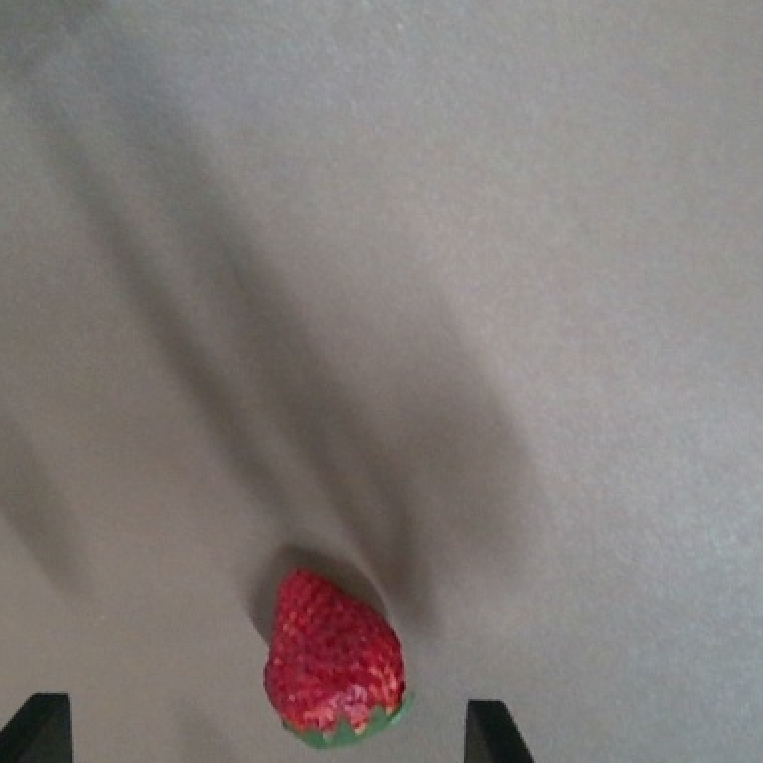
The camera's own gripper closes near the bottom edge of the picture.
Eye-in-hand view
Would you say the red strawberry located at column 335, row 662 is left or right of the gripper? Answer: Going by the photo, right.
